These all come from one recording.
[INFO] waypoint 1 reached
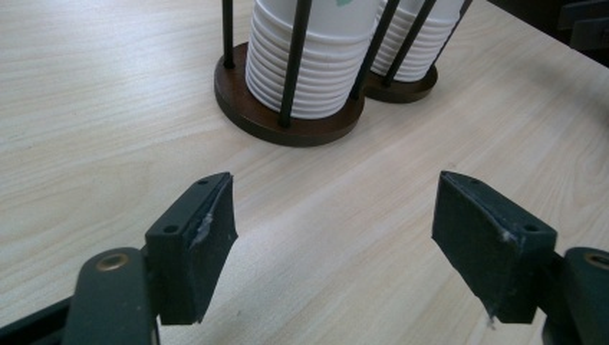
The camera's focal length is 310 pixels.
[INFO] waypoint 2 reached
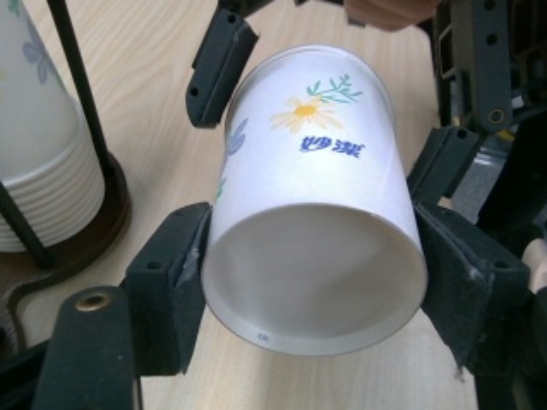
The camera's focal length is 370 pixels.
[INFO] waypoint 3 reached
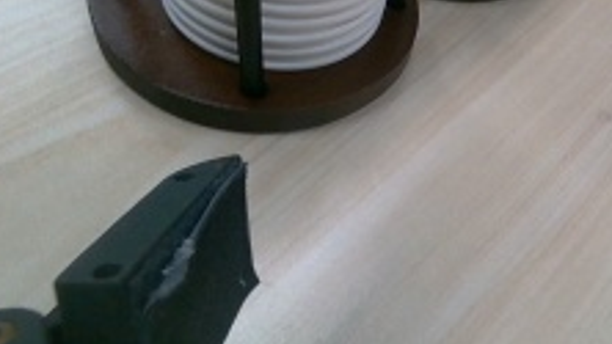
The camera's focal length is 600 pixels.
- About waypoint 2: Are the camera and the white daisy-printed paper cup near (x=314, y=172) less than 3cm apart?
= No
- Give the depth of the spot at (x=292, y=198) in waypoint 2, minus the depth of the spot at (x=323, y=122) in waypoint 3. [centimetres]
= -11.6
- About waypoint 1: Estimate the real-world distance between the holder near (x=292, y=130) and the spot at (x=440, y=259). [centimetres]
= 11.3
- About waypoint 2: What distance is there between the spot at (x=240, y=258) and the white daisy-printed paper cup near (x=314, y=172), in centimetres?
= 2.3
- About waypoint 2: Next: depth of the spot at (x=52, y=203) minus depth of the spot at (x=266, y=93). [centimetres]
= 7.0
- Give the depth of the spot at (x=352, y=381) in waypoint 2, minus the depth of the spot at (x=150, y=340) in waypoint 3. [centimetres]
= 11.6
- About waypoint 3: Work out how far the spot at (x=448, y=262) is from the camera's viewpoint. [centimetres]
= 16.5
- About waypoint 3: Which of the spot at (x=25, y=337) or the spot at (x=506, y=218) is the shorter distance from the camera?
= spot at (x=25, y=337)
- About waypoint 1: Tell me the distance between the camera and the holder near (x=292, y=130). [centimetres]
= 19.2
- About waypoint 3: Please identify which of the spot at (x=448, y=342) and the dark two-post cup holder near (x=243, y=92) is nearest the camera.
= spot at (x=448, y=342)
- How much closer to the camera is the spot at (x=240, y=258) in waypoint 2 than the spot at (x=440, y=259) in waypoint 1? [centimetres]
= 9.4
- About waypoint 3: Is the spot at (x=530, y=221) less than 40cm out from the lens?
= Yes
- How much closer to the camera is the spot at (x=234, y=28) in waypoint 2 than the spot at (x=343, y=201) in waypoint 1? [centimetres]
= 5.8
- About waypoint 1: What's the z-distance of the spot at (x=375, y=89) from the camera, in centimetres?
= 24.4
